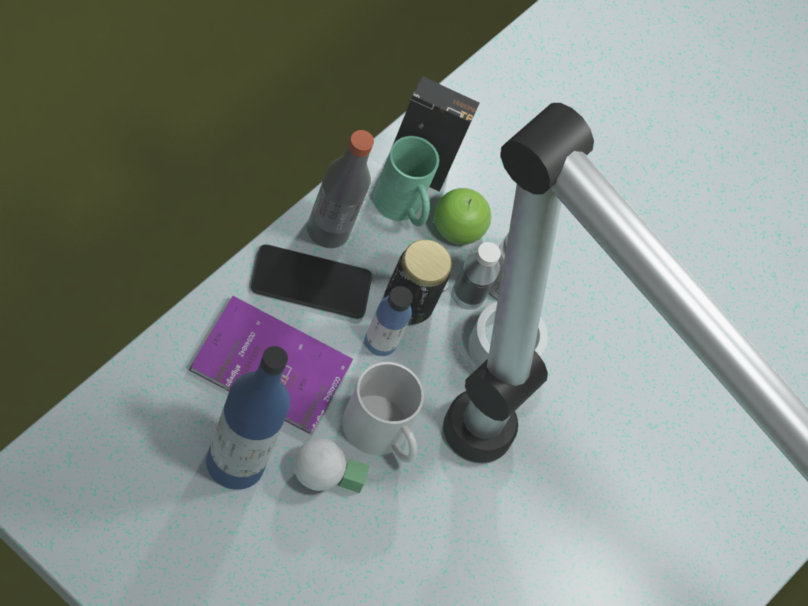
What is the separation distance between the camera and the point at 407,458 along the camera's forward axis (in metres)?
3.257

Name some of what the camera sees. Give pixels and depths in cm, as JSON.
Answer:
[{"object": "cube", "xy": [354, 476], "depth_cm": 325.3}, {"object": "jar", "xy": [422, 276], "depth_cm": 330.6}]

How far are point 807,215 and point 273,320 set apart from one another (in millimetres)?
810

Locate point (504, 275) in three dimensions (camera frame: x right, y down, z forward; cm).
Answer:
(11.9, -3.2, 302.6)

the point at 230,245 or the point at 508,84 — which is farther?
the point at 230,245

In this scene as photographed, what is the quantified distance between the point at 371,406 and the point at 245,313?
0.206 metres

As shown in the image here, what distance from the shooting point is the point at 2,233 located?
4367mm

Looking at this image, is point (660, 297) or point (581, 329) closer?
point (660, 297)

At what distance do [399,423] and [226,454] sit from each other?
225mm

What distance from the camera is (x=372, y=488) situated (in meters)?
3.281

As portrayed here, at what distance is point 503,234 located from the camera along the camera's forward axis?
137.98 inches

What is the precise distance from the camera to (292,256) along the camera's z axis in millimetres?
3407

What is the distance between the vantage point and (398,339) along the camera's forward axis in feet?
10.981

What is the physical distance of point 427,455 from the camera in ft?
10.893

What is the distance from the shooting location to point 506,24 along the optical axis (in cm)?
480.5

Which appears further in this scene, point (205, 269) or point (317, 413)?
point (205, 269)

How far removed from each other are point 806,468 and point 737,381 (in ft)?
0.404

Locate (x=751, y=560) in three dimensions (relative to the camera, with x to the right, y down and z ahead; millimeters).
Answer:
(457, 339, 3350)
